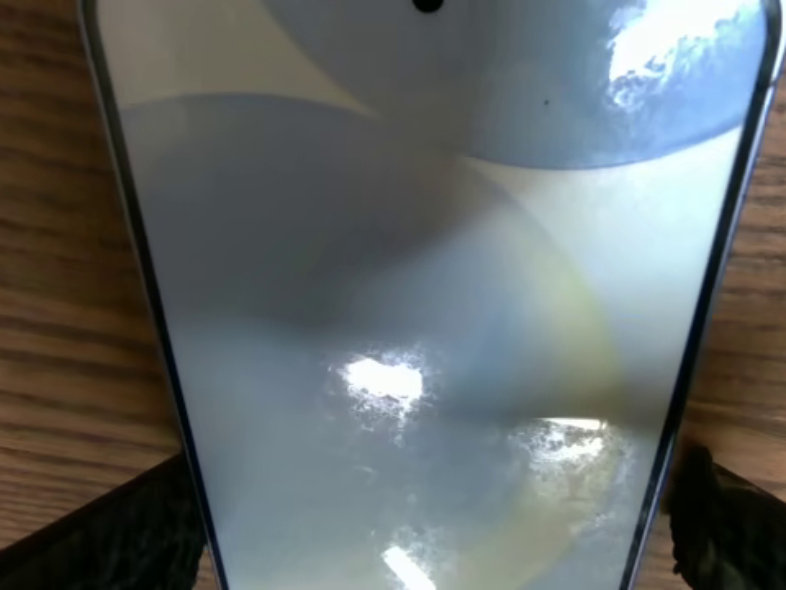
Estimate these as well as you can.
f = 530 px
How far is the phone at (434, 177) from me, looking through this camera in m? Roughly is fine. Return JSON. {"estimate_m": 0.06}
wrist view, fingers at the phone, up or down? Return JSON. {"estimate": "up"}
